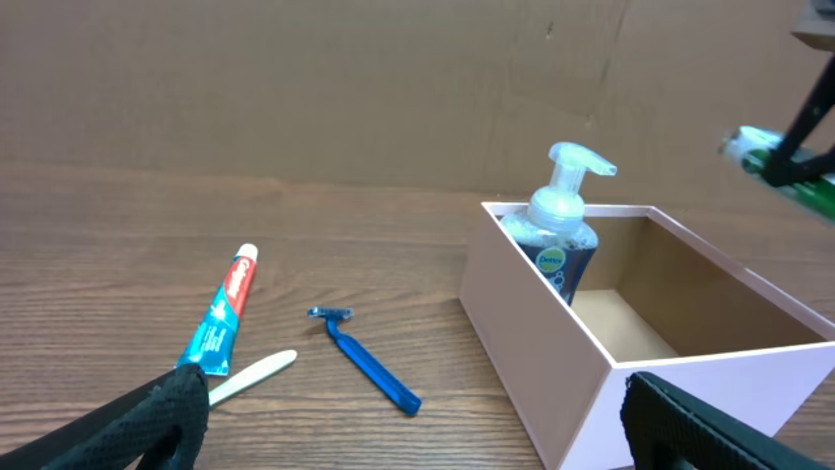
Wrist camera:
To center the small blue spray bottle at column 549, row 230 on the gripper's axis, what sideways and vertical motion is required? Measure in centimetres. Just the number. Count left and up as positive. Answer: [-10, -7]
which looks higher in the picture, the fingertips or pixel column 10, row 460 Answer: the fingertips
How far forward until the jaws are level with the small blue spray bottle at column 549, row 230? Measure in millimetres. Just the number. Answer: 224
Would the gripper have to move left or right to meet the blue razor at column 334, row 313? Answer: left
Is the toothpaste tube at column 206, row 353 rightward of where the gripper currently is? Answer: no
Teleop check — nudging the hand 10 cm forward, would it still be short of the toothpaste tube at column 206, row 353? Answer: yes
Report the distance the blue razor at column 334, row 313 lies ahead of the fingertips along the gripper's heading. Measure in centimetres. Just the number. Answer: 22
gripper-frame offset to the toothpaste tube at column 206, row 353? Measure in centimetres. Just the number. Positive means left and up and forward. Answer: [15, -13, 16]
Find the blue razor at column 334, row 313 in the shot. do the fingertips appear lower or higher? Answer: lower
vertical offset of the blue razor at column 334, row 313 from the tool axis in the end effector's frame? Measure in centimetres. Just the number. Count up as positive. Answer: -14
